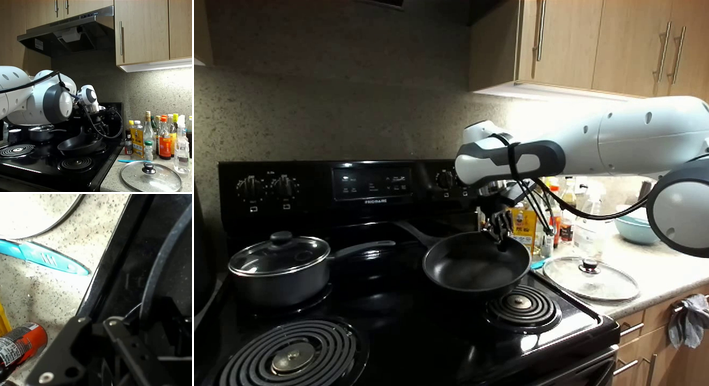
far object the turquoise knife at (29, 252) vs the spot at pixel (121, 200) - The turquoise knife at (29, 252).
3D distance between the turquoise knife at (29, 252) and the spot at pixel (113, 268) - 14.2 cm.
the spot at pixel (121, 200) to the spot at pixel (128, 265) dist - 9.2 cm.
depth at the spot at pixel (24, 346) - 28.2 cm.
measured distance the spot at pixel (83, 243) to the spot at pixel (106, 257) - 7.6 cm.
